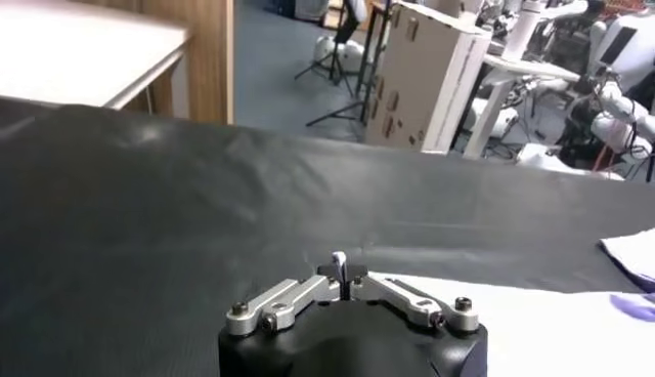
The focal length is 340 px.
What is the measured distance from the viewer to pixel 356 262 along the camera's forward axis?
0.931ft

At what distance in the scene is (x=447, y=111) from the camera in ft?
3.892

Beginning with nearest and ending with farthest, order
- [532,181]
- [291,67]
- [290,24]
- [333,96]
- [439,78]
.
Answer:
[532,181] → [439,78] → [333,96] → [291,67] → [290,24]

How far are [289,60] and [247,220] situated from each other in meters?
3.650

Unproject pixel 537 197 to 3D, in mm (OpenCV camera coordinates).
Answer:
(273, 10, 434)

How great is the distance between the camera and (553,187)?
1.521 feet

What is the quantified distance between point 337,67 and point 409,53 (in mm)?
2060

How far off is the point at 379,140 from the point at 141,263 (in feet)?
5.238

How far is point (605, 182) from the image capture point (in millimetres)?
509

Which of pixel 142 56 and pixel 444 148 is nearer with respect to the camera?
pixel 142 56

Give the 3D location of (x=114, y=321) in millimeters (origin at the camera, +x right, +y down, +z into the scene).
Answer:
(-132, 82, 207)

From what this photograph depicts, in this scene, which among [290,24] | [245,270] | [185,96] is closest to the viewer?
[245,270]

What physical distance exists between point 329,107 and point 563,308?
259.9 cm

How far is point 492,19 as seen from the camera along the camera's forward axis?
2.503m

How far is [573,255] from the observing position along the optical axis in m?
0.346

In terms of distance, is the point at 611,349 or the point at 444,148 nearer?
the point at 611,349

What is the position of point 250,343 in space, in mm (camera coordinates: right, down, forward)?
(-34, 67, 146)

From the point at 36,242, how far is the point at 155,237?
7.8 cm

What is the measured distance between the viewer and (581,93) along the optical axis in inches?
55.80

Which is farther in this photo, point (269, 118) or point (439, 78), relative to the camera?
point (269, 118)

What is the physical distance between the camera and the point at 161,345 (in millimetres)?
200

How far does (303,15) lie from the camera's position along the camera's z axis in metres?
5.736

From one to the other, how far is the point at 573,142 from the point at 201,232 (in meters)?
2.311
